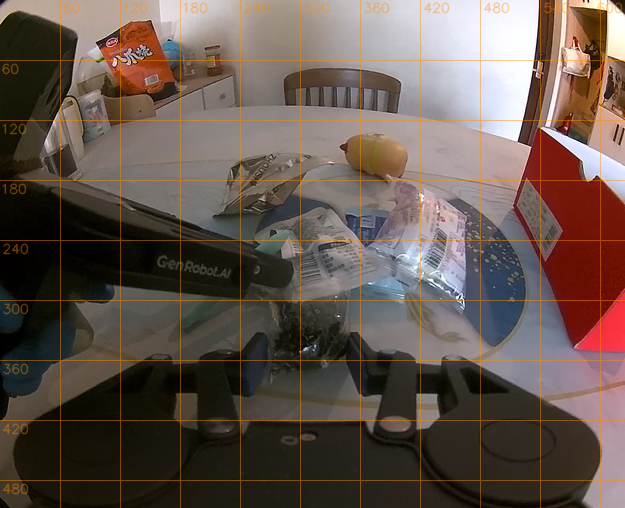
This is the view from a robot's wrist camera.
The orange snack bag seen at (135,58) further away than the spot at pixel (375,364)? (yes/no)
yes
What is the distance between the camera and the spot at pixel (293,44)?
986 mm
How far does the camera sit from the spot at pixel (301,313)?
142 mm
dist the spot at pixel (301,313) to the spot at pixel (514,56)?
1381 mm
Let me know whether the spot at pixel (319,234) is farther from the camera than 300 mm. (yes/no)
no
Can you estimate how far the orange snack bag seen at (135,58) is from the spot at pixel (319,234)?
777 mm
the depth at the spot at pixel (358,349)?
116 mm
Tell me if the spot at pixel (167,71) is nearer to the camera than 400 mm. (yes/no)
no
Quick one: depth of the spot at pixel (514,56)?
821 mm
